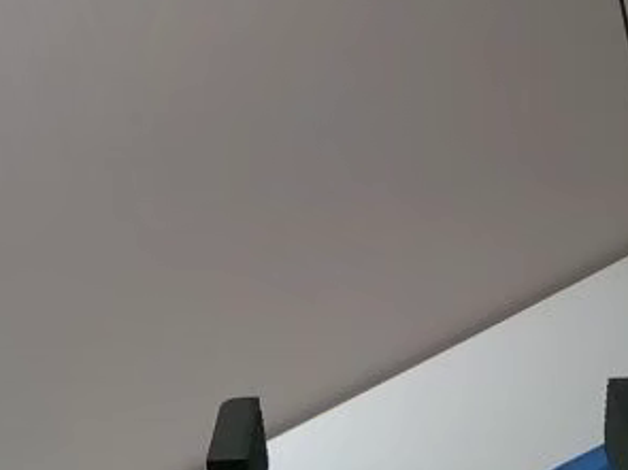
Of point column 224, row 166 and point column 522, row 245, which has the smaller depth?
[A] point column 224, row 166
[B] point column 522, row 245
[A]
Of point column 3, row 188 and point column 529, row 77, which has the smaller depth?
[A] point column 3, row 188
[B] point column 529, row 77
[A]
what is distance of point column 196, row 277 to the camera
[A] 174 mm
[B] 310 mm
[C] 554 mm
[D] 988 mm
[C]
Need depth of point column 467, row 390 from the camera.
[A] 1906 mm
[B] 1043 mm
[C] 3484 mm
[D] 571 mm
[D]
